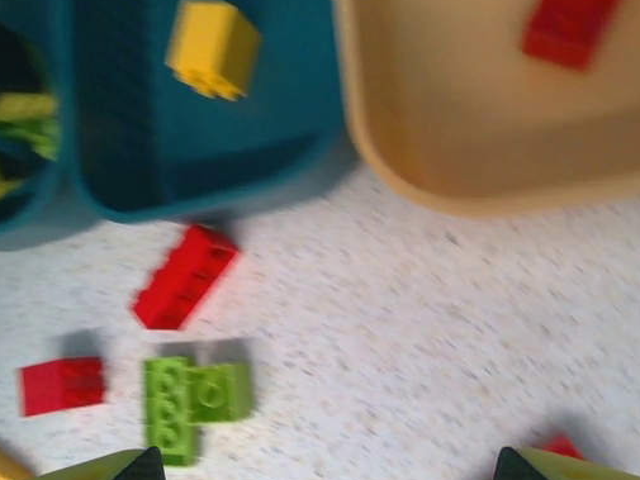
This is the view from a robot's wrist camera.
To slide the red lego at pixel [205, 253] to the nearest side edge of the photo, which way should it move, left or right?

Left.

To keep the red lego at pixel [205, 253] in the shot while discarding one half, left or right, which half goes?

Right.

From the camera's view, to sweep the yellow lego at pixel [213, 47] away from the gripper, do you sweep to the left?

Yes.

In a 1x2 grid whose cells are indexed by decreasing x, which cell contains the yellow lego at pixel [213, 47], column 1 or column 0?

Column 1.

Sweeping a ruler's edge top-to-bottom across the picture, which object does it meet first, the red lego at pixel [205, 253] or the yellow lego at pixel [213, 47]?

The yellow lego.

